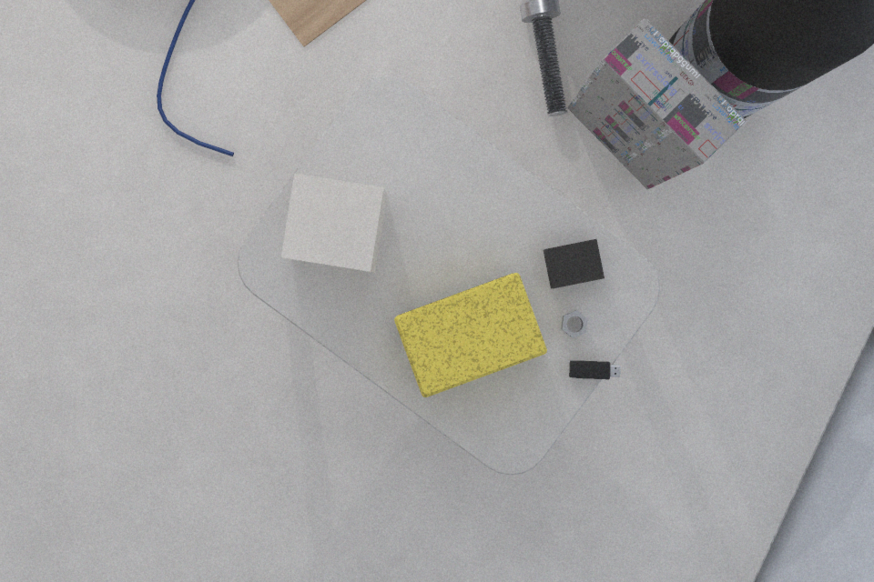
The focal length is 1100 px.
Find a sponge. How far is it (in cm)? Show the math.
Pixel: (470, 335)
Endpoints: (407, 357), (532, 312)
Apparent span = √((532 - 407)² + (357 - 312)²) = 133 px
Physical span ≈ 8.5 cm
Distance from the camera = focal length × physical span / apparent span = 1100 × 8.5 / 133 = 70.3 cm
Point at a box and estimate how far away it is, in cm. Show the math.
Pixel: (654, 108)
Endpoints: (603, 59), (703, 162)
Apparent span = √((703 - 603)² + (162 - 59)²) = 144 px
Physical span ≈ 8.9 cm
Distance from the camera = focal length × physical span / apparent span = 1100 × 8.9 / 144 = 68.0 cm
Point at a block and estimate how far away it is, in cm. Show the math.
Pixel: (574, 264)
Endpoints: (547, 269), (600, 258)
Apparent span = √((600 - 547)² + (269 - 258)²) = 54 px
Physical span ≈ 3.6 cm
Distance from the camera = focal length × physical span / apparent span = 1100 × 3.6 / 54 = 73.3 cm
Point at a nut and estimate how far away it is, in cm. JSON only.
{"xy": [580, 330], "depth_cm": 73.4}
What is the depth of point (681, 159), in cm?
71.6
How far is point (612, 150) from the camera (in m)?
0.85
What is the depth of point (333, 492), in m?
0.87
